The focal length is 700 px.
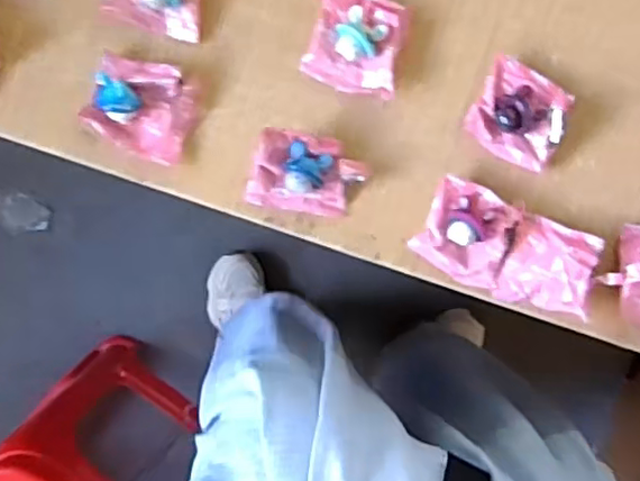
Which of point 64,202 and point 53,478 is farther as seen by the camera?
point 64,202

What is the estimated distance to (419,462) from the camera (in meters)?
0.461

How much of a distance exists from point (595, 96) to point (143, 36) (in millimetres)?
353

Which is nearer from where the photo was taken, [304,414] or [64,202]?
[304,414]

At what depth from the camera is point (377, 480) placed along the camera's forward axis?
17.52 inches

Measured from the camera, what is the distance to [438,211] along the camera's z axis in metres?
0.535

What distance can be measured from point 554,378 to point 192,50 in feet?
3.032

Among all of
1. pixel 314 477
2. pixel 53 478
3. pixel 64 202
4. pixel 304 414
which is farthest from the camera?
pixel 64 202

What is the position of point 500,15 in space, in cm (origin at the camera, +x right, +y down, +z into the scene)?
(14.1, -17.4, 54.2)

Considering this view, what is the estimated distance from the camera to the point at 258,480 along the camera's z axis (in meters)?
0.481

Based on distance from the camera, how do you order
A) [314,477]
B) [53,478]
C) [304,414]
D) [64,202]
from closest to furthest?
[314,477], [304,414], [53,478], [64,202]

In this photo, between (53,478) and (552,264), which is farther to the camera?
(53,478)

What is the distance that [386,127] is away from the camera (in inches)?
21.70

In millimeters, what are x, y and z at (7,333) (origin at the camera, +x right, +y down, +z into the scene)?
(-585, 177, 1349)

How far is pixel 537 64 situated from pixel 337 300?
778 mm

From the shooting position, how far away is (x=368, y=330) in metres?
1.267

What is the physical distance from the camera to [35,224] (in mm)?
1307

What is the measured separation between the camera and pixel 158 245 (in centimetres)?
128.8

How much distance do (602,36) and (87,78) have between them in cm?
39.9

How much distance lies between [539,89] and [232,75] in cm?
23.6

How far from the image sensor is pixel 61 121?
0.557 m

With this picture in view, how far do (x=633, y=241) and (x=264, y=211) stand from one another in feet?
0.962

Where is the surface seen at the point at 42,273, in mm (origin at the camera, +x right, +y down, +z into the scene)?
(-511, 64, 1328)
